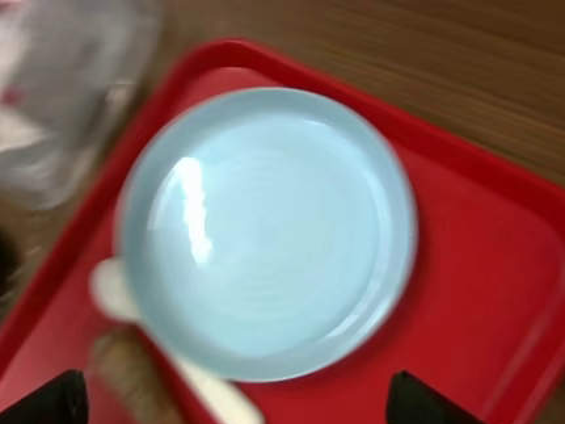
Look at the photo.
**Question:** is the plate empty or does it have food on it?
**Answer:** the plate is empty.

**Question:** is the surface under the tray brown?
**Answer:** yes, it's brown

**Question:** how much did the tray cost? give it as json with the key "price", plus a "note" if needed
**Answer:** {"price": null, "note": "can't tell the price from a photo"}

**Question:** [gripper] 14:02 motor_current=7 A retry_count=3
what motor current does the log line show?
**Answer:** the log line shows a motor current of 7 A.

**Question:** From the camera, how far is the pale blue plate at (268, 230)? Roughly is fine. Answer in a sentence.
**Answer:** It's roughly 11 inches from the lens.

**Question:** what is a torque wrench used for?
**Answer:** it's used to tighten nuts and bolts to a set amount of torque.

**Question:** How broad is the pale blue plate at (268, 230)? Roughly is fine. Tell me briefly.
**Answer:** Maybe 7 inches.

